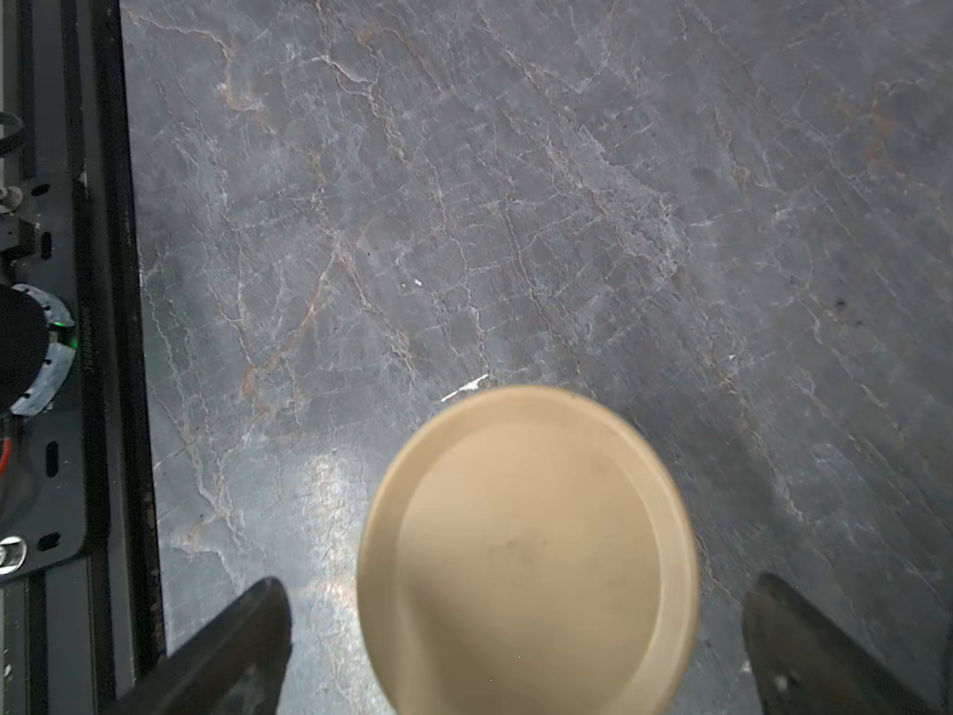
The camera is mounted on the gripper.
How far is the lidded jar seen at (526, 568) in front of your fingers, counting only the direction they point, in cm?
1.3 cm
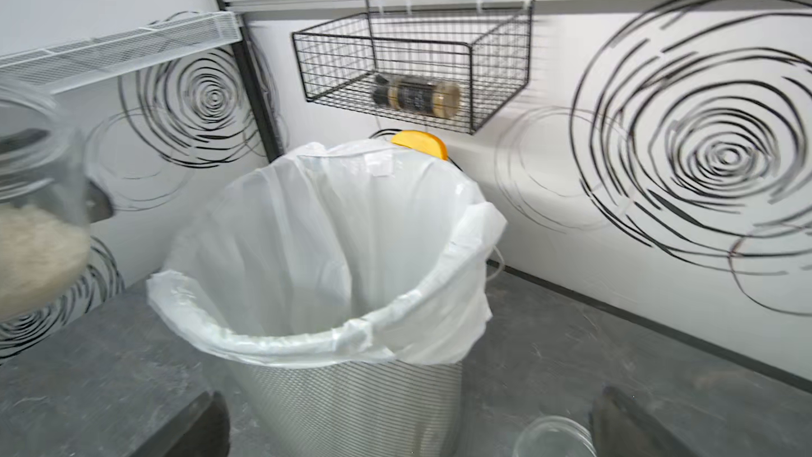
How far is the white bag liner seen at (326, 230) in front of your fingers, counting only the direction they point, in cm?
31.3 cm
